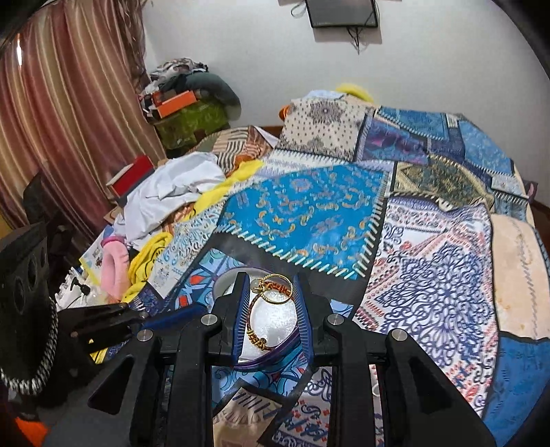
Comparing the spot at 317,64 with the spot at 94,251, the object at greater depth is the spot at 317,64.
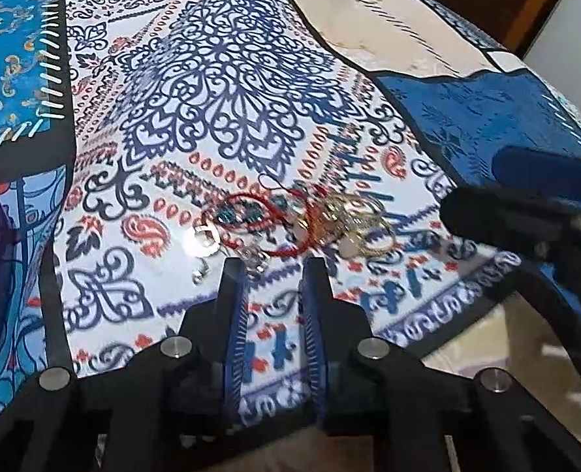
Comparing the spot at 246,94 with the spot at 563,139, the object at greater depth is the spot at 563,139.
